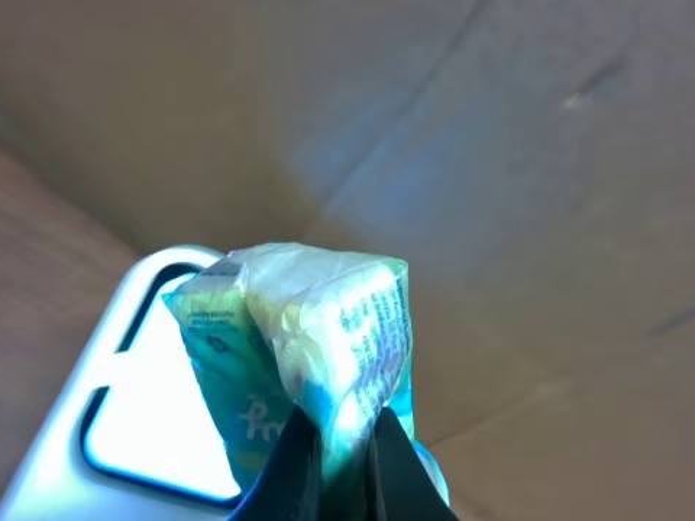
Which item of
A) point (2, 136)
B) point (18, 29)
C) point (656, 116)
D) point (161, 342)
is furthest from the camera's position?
point (2, 136)

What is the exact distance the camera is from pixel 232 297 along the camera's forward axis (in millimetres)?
94

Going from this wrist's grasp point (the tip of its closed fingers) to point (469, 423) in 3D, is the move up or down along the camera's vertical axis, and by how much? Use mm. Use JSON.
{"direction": "down", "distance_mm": 62}

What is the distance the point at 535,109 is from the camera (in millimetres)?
169

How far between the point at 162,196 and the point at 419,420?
0.673 ft

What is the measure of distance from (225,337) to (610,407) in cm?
21.2

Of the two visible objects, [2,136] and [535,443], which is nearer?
[535,443]

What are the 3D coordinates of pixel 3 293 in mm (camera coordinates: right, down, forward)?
(-173, 16, 238)

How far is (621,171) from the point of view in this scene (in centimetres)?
16.8

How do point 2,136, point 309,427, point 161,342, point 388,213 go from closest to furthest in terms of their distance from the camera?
point 309,427 < point 161,342 < point 388,213 < point 2,136

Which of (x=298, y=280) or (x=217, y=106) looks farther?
(x=217, y=106)

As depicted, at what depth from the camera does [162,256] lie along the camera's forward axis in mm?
194

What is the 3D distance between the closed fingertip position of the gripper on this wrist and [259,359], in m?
0.02

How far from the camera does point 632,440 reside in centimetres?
23.6

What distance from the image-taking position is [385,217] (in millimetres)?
221

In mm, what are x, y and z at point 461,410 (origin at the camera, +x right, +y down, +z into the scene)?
(67, 87, 273)

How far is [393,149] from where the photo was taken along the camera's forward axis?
0.657 feet

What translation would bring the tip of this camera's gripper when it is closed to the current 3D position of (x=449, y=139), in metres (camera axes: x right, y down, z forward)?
(0.039, -0.083, 0.093)

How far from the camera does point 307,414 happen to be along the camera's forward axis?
8.2 cm

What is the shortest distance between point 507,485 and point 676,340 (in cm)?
15.1

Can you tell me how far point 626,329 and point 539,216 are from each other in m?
0.07

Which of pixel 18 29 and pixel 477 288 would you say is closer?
pixel 477 288

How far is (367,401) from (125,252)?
24.7 cm

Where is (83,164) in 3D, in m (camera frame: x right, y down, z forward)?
(-0.158, -0.058, 0.283)

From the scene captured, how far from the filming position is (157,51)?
0.728ft

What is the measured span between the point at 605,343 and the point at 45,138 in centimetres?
32.7

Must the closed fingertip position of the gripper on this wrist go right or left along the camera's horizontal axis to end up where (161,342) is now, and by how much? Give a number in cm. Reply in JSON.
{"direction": "left", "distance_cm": 7.4}
